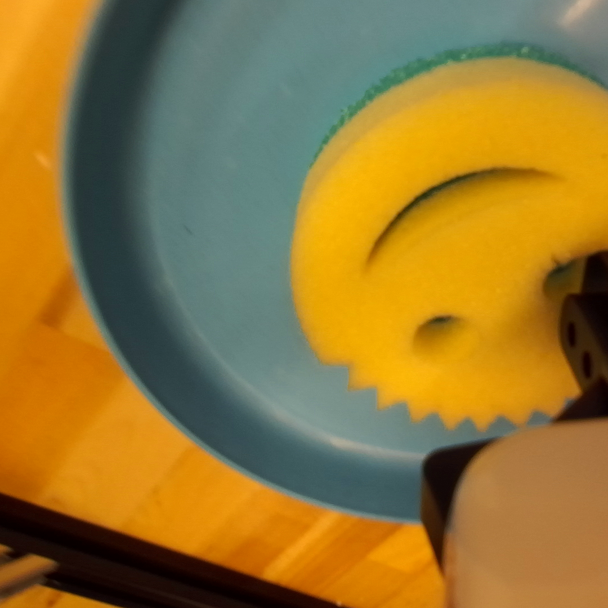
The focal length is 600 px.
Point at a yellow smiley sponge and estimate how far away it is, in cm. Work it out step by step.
Location: (491, 171)
Endpoints: (373, 387), (577, 70)
Size in the image = sqrt((577 - 373)^2 + (387 - 70)^2) = 377 px
True size: about 9.6 cm
Depth = focal length * true size / size in the image = 600 * 9.6 / 377 = 15.3 cm
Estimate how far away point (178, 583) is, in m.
0.266
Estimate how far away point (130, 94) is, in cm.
14.9
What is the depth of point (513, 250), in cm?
14.5
